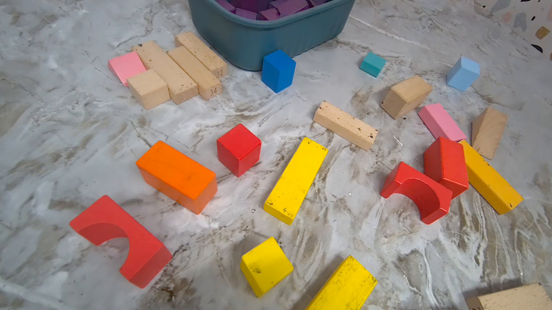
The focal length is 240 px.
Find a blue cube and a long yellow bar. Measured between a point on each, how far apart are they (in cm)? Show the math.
Blue cube: at (279, 65), depth: about 27.7 cm
Long yellow bar: at (494, 188), depth: about 26.9 cm
Gap in the image plane: about 27.4 cm
Depth gap = 27.7 - 26.9 = 0.8 cm
Distance = sqrt(gap in the image plane^2 + depth gap^2) = sqrt(27.4^2 + 0.8^2) = 27.4 cm
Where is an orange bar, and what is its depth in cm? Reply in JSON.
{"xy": [171, 172], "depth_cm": 19.1}
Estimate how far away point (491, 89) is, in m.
0.40
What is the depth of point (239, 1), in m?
0.34
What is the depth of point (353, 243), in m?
0.22
